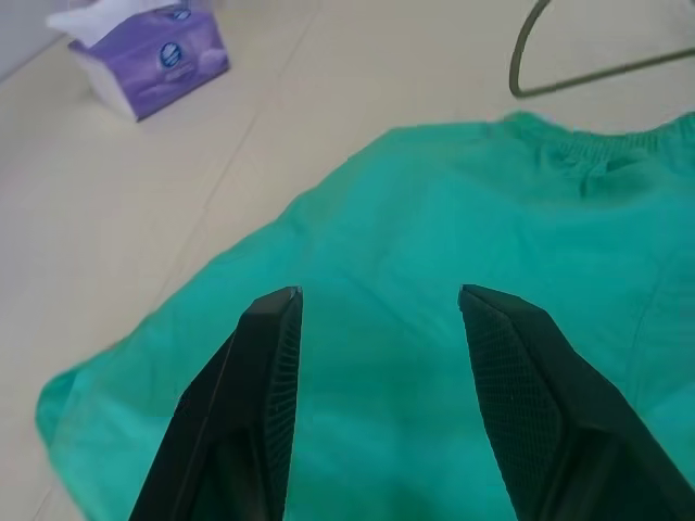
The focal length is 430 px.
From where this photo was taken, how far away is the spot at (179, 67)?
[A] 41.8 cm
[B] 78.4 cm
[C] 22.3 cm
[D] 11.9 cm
[A]

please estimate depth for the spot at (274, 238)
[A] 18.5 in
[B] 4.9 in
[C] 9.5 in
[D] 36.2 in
[C]

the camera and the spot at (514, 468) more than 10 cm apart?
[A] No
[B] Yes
[A]

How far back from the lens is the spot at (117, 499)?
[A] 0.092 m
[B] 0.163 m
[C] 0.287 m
[B]

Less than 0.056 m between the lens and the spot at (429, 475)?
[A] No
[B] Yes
[A]

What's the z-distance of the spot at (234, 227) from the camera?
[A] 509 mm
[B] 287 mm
[B]

